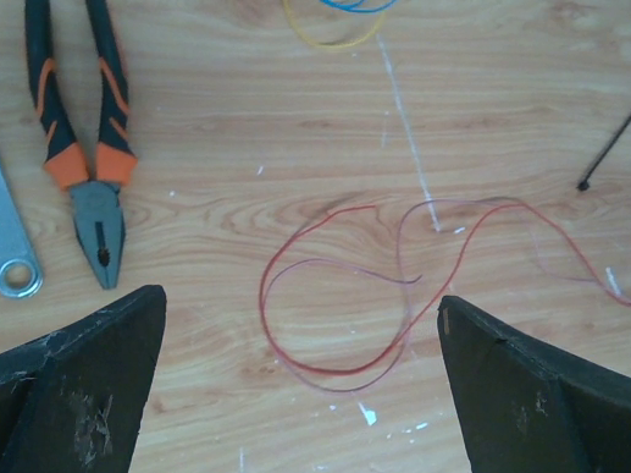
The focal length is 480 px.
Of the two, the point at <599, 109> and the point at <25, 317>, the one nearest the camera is the point at <25, 317>.
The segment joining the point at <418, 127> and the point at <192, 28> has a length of 19 centimeters.
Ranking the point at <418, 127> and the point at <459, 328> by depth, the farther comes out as the point at <418, 127>.
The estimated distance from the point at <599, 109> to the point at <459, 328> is 42 centimeters.
